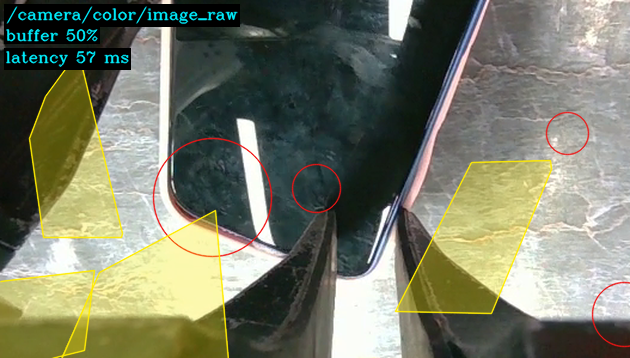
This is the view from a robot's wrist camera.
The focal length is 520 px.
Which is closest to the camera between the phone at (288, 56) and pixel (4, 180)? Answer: pixel (4, 180)
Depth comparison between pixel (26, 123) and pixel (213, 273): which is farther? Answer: pixel (213, 273)
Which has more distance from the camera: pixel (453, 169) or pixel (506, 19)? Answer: pixel (453, 169)
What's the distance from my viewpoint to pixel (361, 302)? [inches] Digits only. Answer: 7.2
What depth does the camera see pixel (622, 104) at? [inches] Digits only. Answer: 4.8
